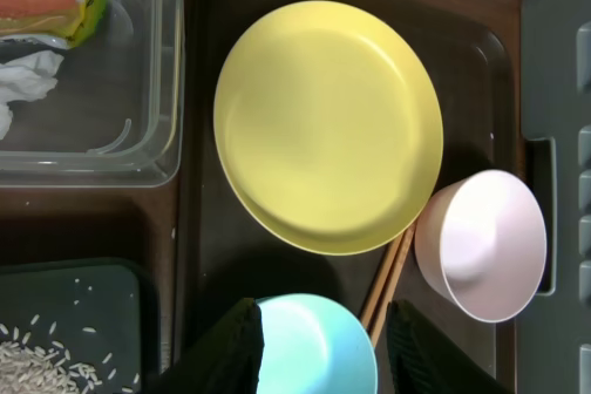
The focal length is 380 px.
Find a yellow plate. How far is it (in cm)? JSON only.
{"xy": [331, 134], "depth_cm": 29.1}
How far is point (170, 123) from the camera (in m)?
0.243
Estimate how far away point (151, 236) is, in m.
0.240
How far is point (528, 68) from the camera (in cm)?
38.6
